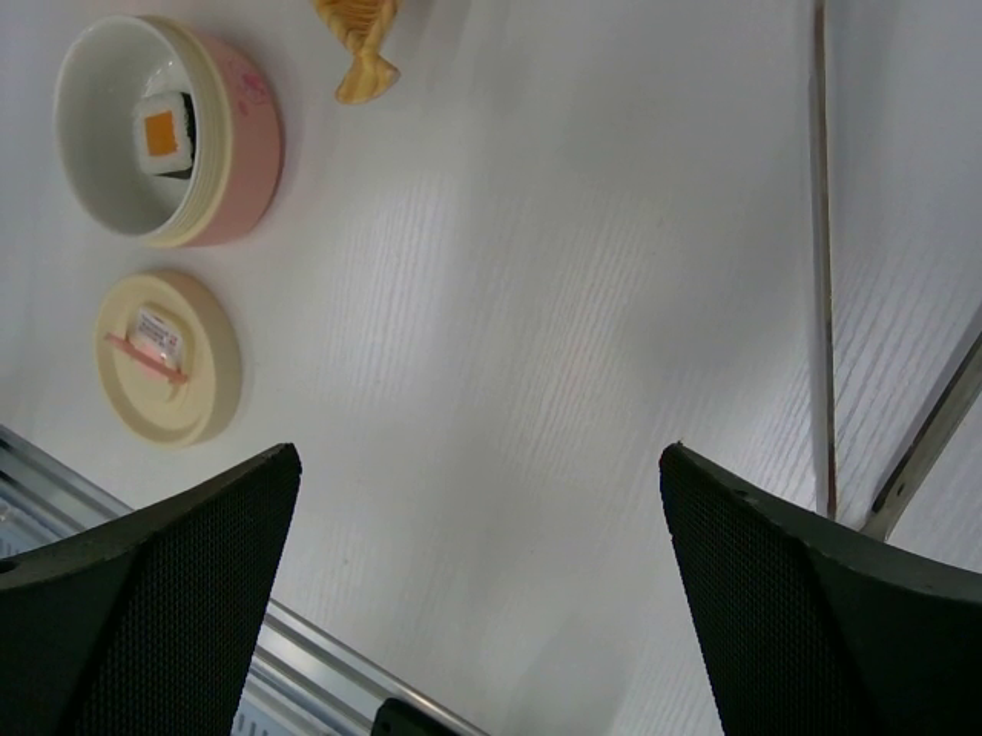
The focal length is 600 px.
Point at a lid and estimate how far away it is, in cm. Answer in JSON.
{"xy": [169, 367], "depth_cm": 37.6}
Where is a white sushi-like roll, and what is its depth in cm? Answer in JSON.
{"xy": [161, 115], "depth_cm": 31.7}
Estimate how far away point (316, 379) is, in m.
0.353
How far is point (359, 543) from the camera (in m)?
0.364
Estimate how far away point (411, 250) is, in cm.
31.2
